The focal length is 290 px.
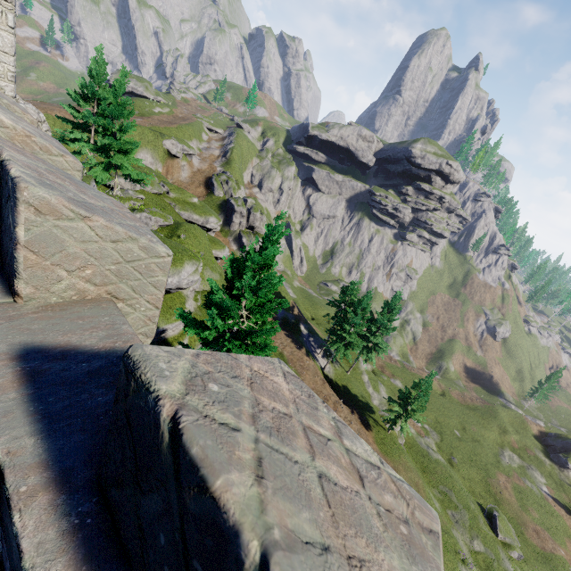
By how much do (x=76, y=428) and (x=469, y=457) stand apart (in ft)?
197

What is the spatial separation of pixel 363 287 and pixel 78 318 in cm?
7848

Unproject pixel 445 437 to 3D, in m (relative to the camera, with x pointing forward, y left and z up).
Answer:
(47.47, -26.63, -25.29)

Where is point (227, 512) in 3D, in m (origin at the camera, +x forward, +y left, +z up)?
(0.78, 0.16, -0.62)

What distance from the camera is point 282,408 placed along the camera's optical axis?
1467 millimetres

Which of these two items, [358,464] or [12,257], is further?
[12,257]

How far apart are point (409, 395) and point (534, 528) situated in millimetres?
27420

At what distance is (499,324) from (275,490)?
98331mm

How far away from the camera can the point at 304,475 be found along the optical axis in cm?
108

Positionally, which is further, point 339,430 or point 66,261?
point 66,261

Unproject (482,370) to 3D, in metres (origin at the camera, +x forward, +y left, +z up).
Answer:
(72.12, -49.70, -21.52)

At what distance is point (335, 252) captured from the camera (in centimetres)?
7888

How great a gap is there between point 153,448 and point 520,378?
101598 millimetres

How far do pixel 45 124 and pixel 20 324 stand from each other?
18.1 metres

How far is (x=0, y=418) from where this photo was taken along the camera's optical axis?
155 centimetres

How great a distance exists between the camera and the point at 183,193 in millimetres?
37594

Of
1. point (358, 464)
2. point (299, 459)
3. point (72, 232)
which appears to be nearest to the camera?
point (299, 459)

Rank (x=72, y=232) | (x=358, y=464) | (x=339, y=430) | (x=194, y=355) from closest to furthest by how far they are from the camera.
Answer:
(x=194, y=355) < (x=358, y=464) < (x=339, y=430) < (x=72, y=232)

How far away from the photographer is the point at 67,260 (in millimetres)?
2328

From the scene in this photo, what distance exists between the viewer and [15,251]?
6.86 feet

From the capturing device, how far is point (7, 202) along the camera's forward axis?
6.95 feet

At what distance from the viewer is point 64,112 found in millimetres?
47250

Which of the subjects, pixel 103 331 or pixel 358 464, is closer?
pixel 358 464
